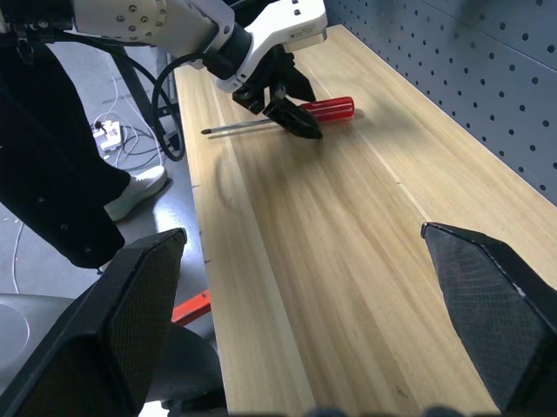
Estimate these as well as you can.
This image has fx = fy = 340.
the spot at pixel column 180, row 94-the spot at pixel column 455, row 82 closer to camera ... the spot at pixel column 455, row 82
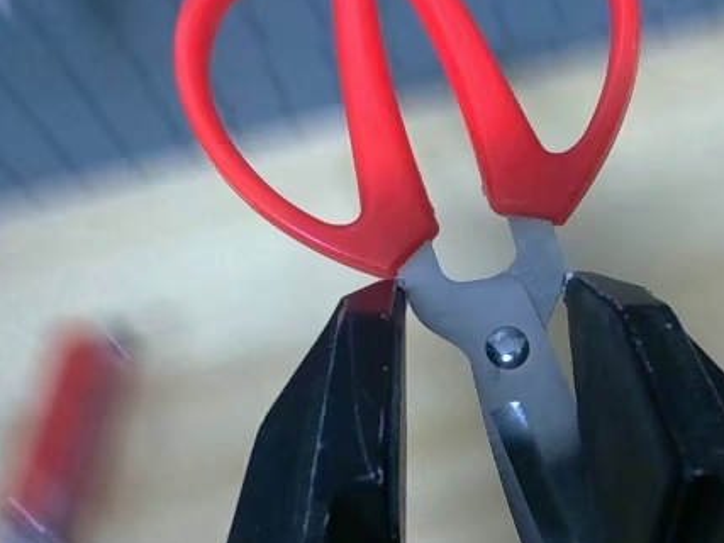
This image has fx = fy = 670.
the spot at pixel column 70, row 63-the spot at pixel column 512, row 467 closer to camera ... the spot at pixel column 512, row 467
